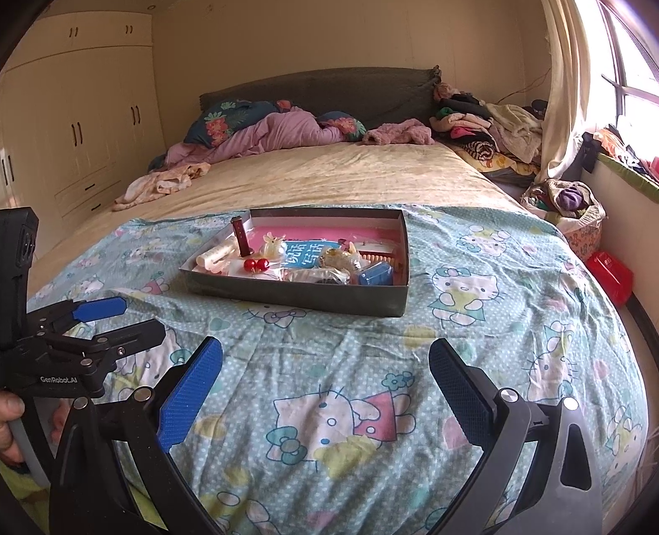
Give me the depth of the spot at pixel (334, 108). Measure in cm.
172
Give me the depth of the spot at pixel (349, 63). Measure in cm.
168
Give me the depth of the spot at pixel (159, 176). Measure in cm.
99
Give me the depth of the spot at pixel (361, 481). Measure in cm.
14
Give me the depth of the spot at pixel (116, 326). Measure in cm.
27
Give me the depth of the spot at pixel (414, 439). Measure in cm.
15
